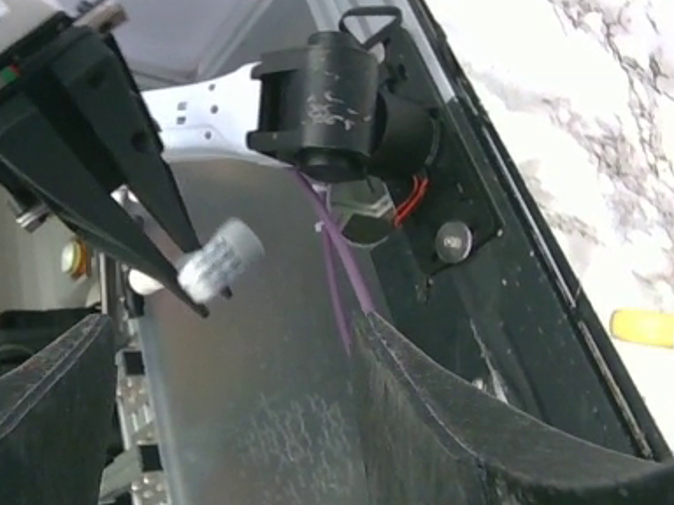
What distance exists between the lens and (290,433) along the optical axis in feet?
2.014

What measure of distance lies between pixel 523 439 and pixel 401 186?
0.462m

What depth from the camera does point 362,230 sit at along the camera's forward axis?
1.869ft

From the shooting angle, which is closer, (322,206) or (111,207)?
(111,207)

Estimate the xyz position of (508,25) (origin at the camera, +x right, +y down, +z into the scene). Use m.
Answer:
(0.118, -0.159, 0.489)

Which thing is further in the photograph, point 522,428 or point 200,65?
point 200,65

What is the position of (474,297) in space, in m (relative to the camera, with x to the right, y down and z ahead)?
(0.094, 0.031, 0.489)

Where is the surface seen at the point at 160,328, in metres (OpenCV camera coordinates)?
(-0.208, 0.090, 0.797)

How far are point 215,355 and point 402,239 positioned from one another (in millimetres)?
271

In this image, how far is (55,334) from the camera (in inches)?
65.54

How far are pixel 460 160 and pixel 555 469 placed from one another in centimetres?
44.9

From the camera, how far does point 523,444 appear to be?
0.255 ft

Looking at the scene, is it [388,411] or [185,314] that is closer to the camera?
[388,411]

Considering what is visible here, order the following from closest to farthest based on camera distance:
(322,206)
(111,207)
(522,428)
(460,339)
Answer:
(522,428), (111,207), (460,339), (322,206)

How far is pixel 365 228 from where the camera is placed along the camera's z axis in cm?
56.6

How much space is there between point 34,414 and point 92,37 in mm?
184

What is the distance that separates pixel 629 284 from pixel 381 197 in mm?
202

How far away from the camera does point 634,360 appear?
1.344 ft

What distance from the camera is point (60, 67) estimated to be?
23.4 cm

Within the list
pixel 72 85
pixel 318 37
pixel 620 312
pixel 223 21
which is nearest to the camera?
pixel 72 85

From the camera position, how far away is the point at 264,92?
0.437 meters

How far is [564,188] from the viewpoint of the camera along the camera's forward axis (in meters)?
0.449

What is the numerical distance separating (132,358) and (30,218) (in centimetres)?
55.7
